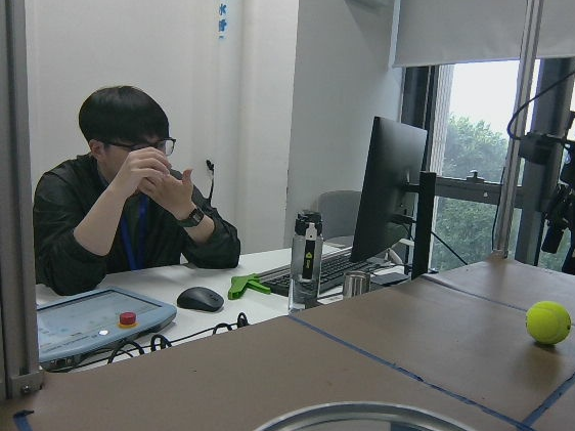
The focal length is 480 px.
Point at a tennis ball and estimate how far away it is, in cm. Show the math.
Position in the image: (546, 317)
Endpoints: (548, 301), (548, 344)
Size in pixels = 344 - 301 = 43 px
True size ~ 6.6 cm
Distance from the camera = focal length * true size / size in pixels = 480 * 6.6 / 43 = 73.7 cm
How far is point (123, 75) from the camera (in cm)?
238.7
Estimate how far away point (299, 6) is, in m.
2.28
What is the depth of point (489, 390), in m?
0.60
